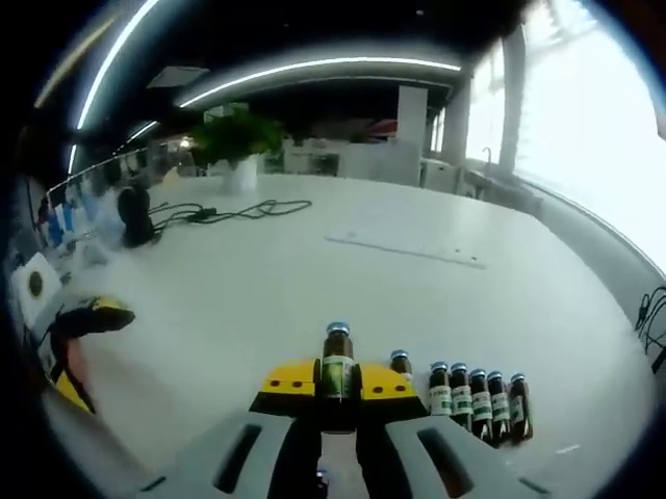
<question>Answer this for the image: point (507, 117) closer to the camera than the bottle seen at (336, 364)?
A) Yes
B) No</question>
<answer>B</answer>
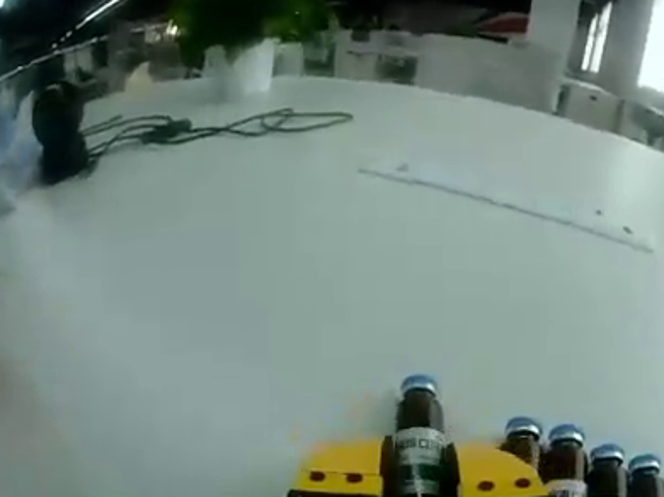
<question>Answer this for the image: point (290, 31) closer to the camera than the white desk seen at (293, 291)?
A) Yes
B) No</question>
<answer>B</answer>
